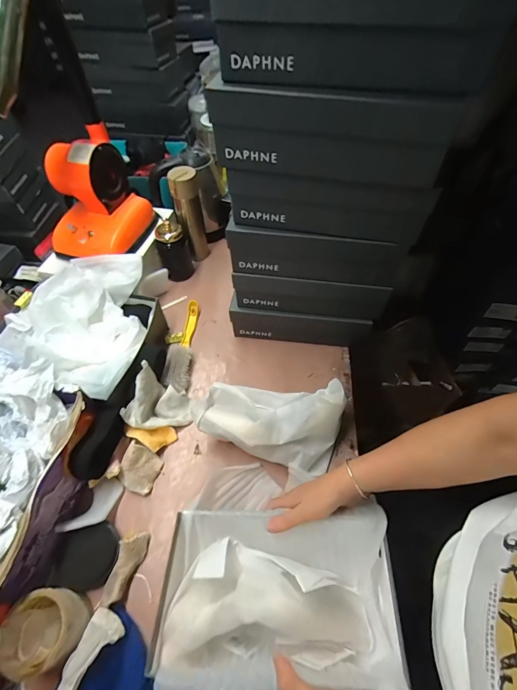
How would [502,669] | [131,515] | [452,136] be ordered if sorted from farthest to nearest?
[131,515]
[452,136]
[502,669]

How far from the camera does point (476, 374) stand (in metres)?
1.07

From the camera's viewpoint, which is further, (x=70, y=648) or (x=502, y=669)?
(x=70, y=648)

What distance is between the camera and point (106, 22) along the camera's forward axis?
93.6 cm

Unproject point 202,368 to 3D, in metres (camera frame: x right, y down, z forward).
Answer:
(-0.125, 0.052, 0.748)

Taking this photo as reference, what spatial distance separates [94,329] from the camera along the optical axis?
0.67 meters

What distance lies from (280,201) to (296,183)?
3.9 cm

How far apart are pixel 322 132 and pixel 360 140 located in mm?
46

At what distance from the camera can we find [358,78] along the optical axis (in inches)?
16.68

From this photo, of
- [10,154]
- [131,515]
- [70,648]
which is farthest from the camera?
[10,154]

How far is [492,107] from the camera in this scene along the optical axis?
0.84 meters

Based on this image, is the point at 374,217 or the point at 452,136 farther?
the point at 374,217

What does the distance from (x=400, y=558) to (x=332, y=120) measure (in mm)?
592

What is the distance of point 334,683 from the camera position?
0.36m

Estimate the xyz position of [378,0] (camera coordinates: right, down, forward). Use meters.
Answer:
(0.107, -0.306, 0.299)

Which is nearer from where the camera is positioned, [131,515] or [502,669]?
[502,669]

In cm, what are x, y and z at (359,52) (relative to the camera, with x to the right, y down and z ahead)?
(11.4, -32.8, 37.8)

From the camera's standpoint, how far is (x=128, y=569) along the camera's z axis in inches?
20.07

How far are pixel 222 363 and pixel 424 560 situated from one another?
1.613 feet

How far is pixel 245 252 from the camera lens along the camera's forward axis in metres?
0.59

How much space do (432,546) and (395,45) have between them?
63.7 centimetres

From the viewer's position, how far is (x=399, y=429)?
1083 mm

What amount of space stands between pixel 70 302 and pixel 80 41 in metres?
0.89
